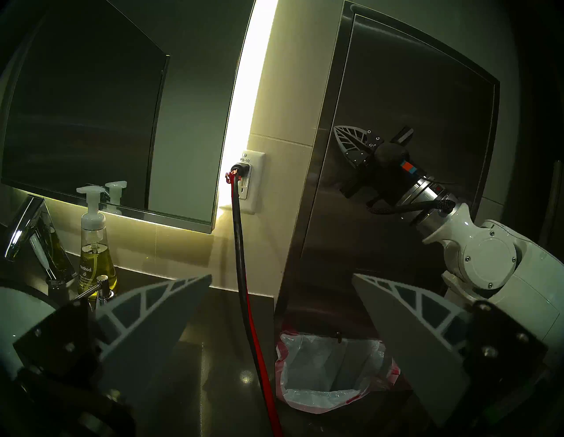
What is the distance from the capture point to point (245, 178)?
40.8 cm

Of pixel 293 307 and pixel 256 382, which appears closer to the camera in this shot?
pixel 256 382

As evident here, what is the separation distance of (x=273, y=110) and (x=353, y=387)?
0.851 m

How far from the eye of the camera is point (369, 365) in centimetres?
62.2

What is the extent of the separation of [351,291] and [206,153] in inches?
16.96

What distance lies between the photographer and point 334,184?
421 mm

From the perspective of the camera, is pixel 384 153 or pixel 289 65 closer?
pixel 384 153

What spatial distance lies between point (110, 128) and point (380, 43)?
526 mm

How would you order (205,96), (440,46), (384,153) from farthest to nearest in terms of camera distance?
(440,46) → (205,96) → (384,153)

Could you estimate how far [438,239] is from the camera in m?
0.269

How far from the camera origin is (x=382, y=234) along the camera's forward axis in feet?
1.489

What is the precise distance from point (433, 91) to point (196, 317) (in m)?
0.651

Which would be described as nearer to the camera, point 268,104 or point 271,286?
point 268,104

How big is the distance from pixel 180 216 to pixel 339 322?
46.3 cm

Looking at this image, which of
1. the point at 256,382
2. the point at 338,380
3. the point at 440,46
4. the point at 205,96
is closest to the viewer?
the point at 256,382

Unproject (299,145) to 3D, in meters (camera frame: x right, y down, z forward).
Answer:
(0.035, -0.142, 0.404)

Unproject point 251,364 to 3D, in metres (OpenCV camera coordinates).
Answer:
(-0.046, 0.229, 0.316)

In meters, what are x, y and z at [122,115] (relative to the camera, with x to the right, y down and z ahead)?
(-0.275, -0.180, 0.324)

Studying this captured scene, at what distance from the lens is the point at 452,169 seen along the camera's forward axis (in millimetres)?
424

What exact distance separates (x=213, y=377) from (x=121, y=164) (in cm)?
38.3

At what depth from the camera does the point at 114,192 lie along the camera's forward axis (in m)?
0.360

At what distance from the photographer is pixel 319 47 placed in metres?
0.358

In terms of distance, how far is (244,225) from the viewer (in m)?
0.439
